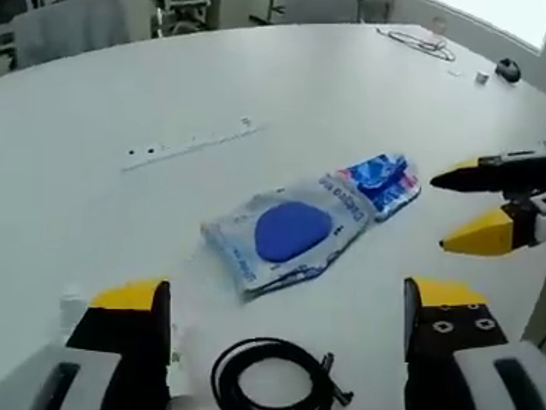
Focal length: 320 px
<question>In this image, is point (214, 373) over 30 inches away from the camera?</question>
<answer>no</answer>
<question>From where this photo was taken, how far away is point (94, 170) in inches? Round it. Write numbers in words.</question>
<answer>eighteen inches</answer>
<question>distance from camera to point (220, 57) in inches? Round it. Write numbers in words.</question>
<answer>thirty-two inches</answer>
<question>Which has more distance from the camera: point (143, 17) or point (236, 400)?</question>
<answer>point (143, 17)</answer>
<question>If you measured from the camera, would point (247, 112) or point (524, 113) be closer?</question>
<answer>point (247, 112)</answer>
